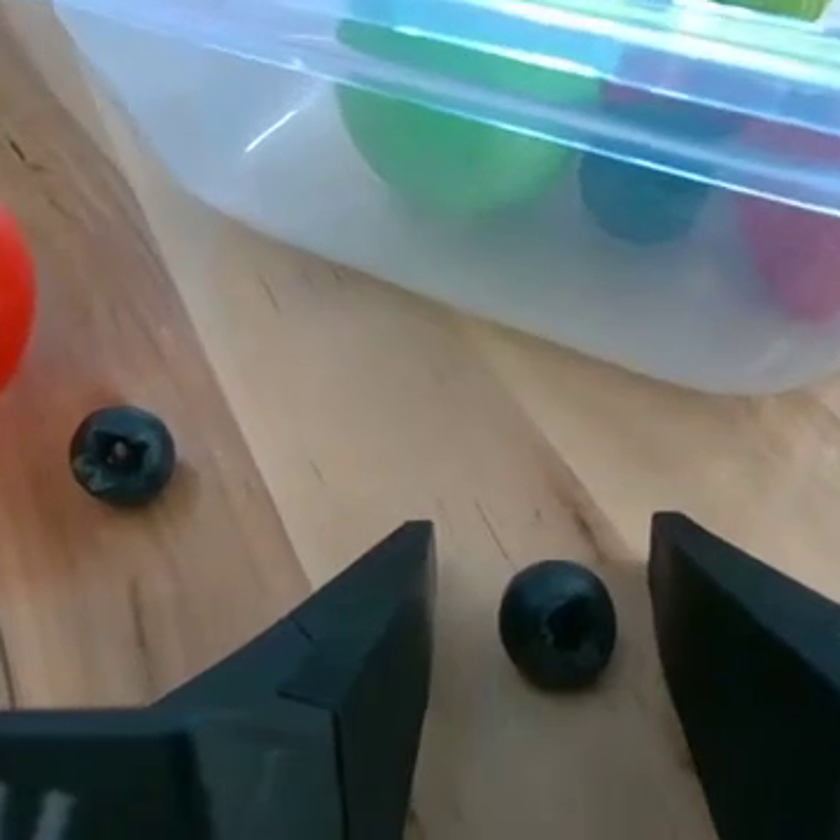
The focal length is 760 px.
Bucketing x into two bins where bin 0 is the right half, which does the dark berry at (554,617) fall in, column 1 or column 0? Return JSON.
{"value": "column 0"}
Should the camera swing right or left to bring the dark berry at (554,617) toward the centre of the view? Return JSON.
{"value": "right"}
